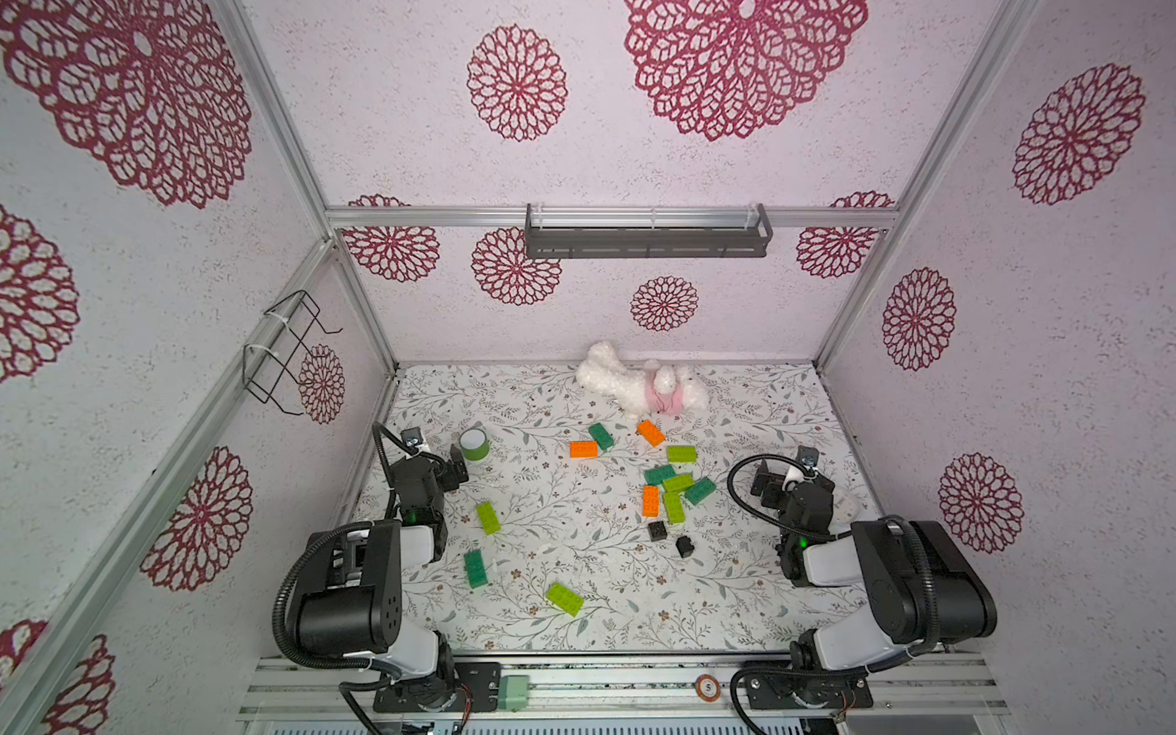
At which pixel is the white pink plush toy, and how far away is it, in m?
(650, 388), 1.047 m
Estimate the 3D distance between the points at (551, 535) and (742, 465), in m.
0.403
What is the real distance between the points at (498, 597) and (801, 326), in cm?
98.7
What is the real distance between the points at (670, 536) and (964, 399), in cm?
59.0
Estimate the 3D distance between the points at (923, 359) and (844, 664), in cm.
63.9
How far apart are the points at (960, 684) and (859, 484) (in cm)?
38.0
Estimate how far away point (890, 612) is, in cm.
47.6
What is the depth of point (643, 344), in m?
1.245
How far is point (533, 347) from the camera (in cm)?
125.1
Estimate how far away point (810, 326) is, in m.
1.195
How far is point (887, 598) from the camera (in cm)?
48.3
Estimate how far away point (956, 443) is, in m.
0.840
